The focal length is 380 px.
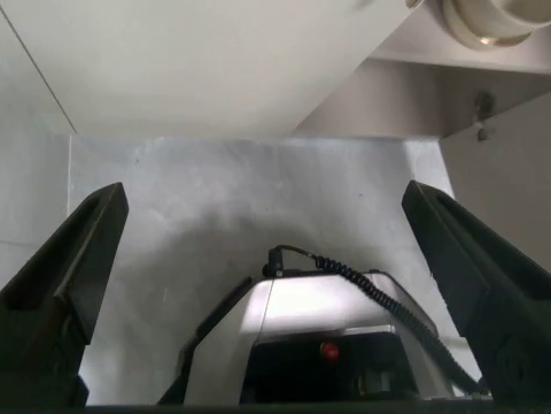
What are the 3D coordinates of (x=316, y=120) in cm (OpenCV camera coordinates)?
(7.5, -16.8, 74.1)

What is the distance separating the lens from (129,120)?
0.554 m

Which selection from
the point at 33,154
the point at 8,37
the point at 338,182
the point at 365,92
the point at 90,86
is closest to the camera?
the point at 8,37

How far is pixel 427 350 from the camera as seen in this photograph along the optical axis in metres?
0.647

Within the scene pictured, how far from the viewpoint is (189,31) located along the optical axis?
36.2 centimetres

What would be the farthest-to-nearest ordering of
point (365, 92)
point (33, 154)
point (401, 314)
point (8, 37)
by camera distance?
point (365, 92) → point (401, 314) → point (33, 154) → point (8, 37)

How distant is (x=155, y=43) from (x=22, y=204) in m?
0.282

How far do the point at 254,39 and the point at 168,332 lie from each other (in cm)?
57.7

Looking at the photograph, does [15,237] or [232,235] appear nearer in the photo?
[15,237]

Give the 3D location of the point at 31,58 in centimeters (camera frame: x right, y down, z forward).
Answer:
(-25.4, -15.5, 36.6)

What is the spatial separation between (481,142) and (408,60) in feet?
1.144

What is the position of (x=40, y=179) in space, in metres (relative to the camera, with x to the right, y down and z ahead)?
(-0.356, -0.041, 0.533)

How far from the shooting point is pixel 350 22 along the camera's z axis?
0.387 m

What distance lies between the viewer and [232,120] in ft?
2.006

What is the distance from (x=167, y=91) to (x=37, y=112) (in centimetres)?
18.8

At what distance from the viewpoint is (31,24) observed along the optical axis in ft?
1.038

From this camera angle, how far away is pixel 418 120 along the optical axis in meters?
0.835

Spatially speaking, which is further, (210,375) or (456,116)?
(456,116)

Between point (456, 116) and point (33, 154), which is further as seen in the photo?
point (456, 116)

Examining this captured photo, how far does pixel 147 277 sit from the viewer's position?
0.730 meters

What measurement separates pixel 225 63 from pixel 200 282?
473 mm

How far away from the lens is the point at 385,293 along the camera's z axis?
627mm

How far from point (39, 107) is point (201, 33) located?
0.871 feet
